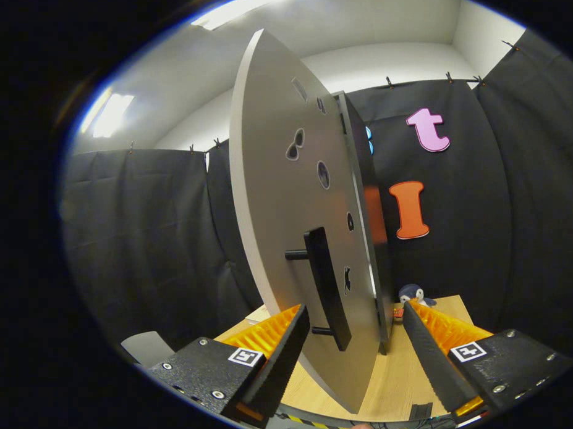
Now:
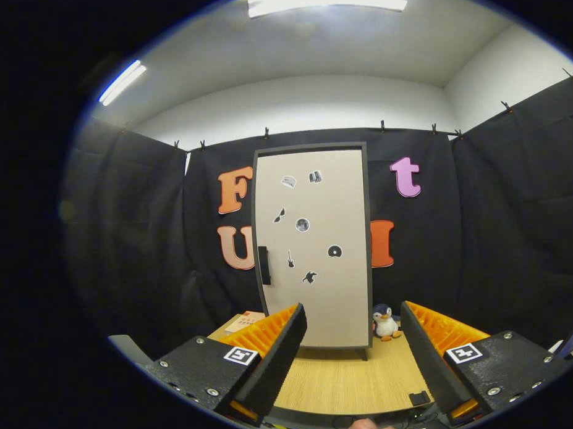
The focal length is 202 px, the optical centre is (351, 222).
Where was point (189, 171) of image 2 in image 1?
[210, 169]
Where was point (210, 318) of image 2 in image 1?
[246, 307]
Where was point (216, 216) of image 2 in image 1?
hidden
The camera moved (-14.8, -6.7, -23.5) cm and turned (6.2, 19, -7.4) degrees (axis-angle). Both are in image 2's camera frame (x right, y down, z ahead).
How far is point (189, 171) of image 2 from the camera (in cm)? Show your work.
In image 1: (210, 169)
Lens distortion: too large to triangulate
Depth ≈ 105.3 cm
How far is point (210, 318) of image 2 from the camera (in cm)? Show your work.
In image 1: (246, 307)
Lens distortion: too large to triangulate
Depth ≈ 97.2 cm
